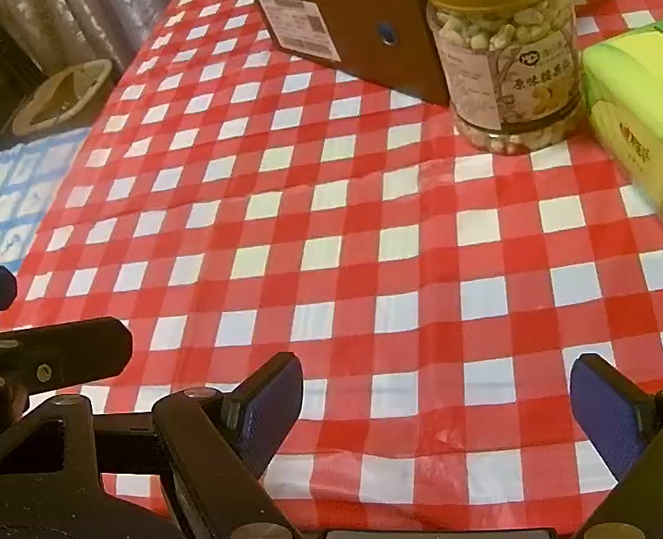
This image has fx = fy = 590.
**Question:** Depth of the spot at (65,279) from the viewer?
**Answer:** 491 millimeters.

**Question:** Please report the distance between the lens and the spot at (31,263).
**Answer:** 525 millimeters.

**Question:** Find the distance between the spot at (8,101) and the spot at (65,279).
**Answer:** 2074 millimeters.

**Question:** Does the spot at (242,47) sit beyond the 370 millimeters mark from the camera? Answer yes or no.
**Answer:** Yes.

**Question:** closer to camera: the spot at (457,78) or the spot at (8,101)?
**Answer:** The spot at (457,78).

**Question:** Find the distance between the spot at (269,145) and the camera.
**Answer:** 509 millimeters.

